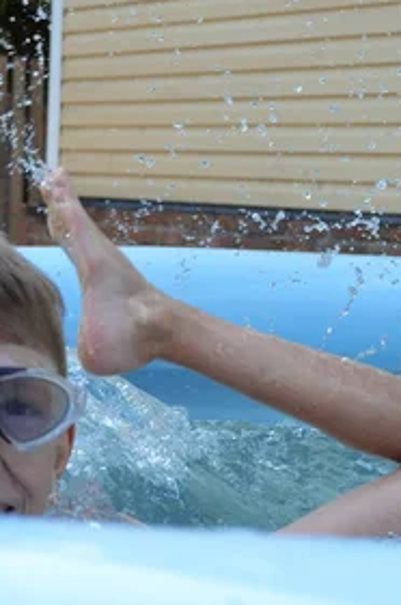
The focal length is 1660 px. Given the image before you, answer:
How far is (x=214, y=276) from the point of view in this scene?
16.7 feet

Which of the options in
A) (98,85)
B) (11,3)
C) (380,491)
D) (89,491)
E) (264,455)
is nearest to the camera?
(380,491)

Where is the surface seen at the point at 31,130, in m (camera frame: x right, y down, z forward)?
(-1.31, -1.33, 12.89)

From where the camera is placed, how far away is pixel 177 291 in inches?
198

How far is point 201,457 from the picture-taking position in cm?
397

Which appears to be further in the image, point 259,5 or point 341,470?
point 259,5

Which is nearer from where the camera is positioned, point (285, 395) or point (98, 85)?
point (285, 395)

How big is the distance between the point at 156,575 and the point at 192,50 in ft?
28.2

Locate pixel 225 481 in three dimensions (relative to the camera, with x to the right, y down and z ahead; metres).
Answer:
(0.06, 0.41, 3.80)

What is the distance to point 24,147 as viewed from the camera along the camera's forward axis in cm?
1271

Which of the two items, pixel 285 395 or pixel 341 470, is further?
pixel 341 470

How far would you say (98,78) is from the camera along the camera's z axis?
33.5 feet

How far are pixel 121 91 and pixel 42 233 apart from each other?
1.68m

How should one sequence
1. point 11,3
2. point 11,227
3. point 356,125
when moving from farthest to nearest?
point 11,3 > point 11,227 > point 356,125

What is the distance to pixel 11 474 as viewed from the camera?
2182 mm

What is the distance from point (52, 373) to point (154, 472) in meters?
1.44

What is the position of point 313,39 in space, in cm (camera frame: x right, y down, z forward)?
(58, -134, 848)

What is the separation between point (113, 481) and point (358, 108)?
16.1 ft

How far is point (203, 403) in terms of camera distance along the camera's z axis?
473 cm

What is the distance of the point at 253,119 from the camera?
29.3 feet

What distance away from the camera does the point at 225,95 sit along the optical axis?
9114 millimetres

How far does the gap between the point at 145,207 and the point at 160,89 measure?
2.26 ft

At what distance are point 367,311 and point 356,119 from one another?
350 cm
